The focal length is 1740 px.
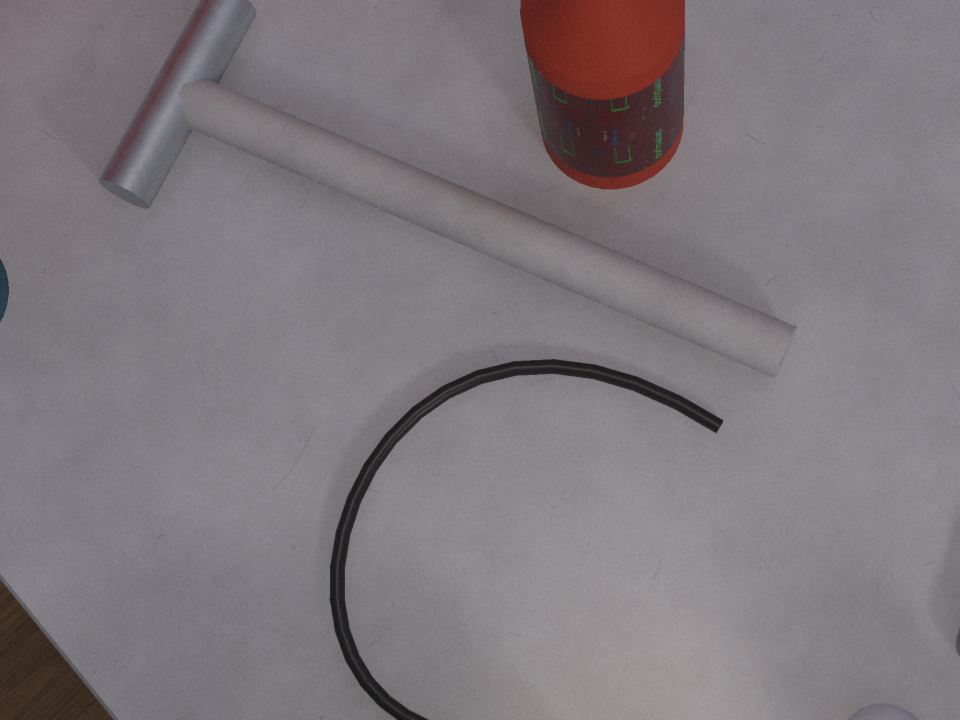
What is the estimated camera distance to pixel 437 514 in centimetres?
77.6

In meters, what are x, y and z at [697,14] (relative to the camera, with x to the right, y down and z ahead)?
(0.104, -0.165, 0.830)

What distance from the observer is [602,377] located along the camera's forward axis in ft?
2.557

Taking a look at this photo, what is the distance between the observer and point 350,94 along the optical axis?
83.8cm

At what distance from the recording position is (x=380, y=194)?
2.617 ft

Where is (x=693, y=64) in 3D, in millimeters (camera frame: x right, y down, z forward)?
(101, -140, 823)

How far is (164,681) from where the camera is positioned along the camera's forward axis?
2.521ft

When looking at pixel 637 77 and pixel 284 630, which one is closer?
pixel 637 77

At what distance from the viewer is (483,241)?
0.787 meters

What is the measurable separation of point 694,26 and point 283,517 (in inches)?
11.90

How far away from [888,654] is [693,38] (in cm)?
30.0

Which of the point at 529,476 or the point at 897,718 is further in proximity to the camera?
the point at 529,476

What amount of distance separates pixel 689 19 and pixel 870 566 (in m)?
0.273

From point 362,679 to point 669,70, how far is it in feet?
0.953

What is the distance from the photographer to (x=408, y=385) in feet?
2.605

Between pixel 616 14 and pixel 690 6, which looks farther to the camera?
pixel 690 6

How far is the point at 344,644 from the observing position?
0.758m

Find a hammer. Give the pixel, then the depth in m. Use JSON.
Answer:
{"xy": [410, 195], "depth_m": 0.793}
